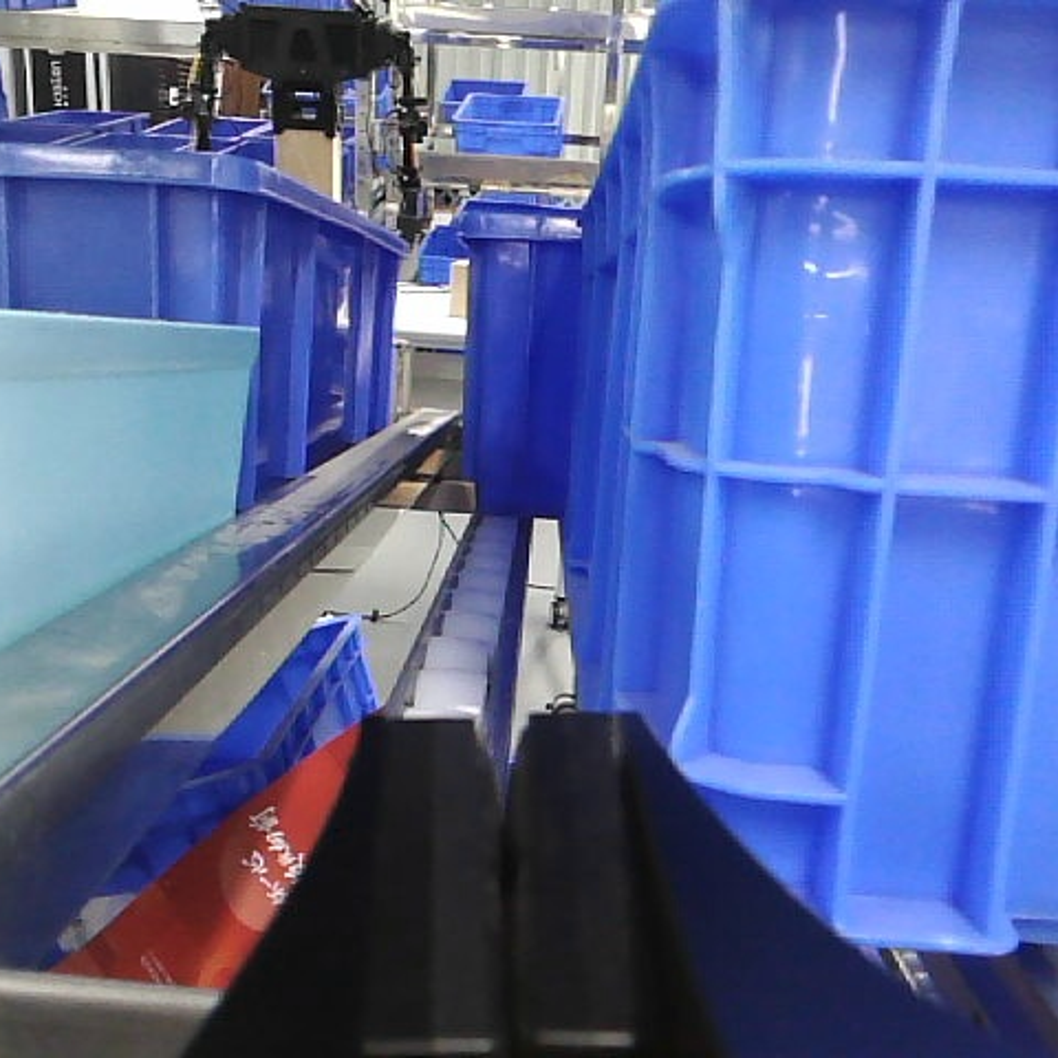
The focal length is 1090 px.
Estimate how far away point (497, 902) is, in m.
0.08
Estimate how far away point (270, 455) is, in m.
0.58
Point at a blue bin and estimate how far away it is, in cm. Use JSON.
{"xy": [525, 247], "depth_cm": 62.2}
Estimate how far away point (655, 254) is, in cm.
22.3
